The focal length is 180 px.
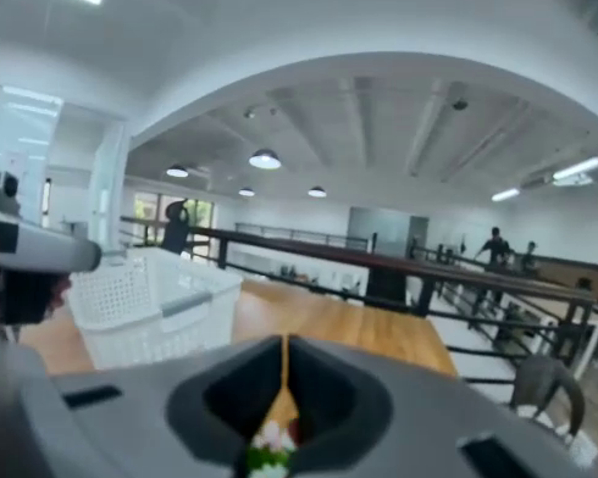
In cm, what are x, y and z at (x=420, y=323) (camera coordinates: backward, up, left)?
(-64.7, -34.3, -50.7)

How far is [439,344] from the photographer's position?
0.494 m

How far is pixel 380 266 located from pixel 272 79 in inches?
58.84

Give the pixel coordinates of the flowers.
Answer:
(270,463)

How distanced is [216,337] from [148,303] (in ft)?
1.087

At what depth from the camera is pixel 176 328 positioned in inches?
7.82

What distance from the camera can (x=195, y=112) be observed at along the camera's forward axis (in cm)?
154.2

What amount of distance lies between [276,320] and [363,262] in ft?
1.692

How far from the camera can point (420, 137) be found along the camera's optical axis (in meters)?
3.614

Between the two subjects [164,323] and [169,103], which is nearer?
[164,323]

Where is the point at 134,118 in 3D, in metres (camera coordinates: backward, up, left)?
(-1.813, 1.805, 2.345)

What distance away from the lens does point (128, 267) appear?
36.8 centimetres

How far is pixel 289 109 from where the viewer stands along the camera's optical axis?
12.122ft

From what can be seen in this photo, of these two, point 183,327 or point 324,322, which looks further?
point 324,322

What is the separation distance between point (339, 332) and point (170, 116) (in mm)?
2496

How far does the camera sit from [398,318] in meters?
0.688

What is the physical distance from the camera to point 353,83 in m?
2.704

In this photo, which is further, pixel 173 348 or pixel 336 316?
pixel 336 316
